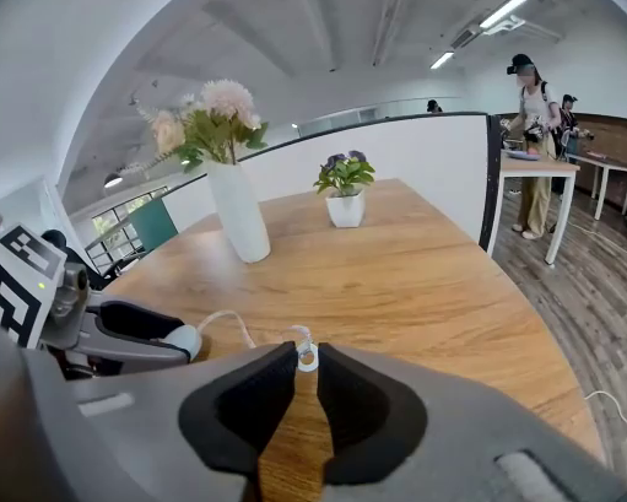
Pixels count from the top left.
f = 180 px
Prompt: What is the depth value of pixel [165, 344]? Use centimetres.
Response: I'd say 12.7 centimetres.

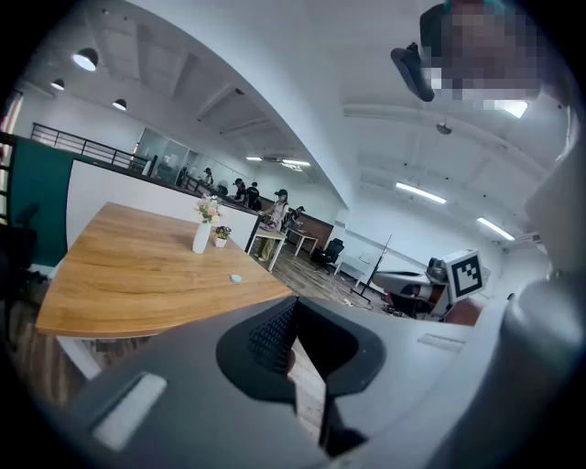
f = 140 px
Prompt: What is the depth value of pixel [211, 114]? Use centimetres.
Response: I'd say 354.7 centimetres.

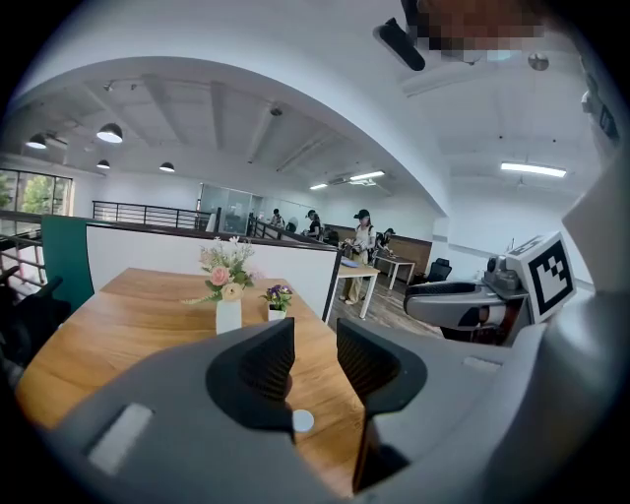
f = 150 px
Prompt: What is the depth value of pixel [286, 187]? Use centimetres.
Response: I'd say 572.8 centimetres.

